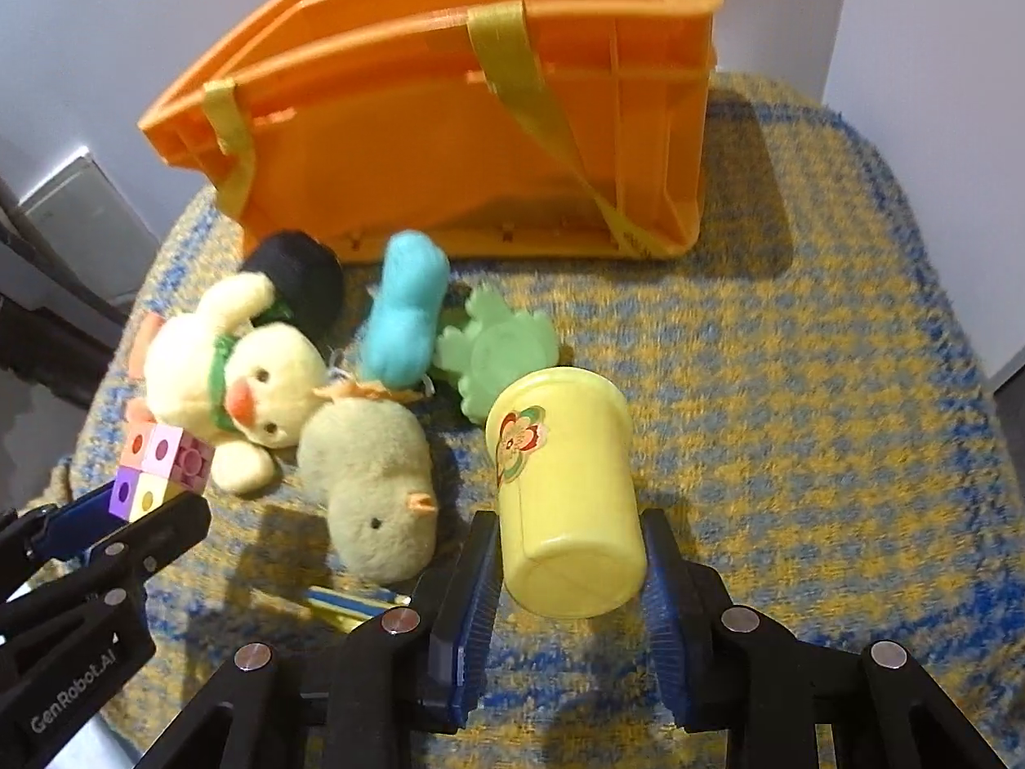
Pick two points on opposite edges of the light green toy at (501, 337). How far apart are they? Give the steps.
True size ≈ 4.4 cm
Endpoints: (453, 377), (534, 311)
Apparent size = √((534 - 453)² + (377 - 311)²) = 104 px
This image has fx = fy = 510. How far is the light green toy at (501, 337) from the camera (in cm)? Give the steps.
Depth = focal length · true size / apparent size = 510 · 4.4 / 104 = 21.6 cm
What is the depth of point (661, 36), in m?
0.15
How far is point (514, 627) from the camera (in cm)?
17.5
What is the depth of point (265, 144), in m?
0.20
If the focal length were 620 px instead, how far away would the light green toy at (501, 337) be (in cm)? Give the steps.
Depth = focal length · true size / apparent size = 620 · 4.4 / 104 = 26.2 cm
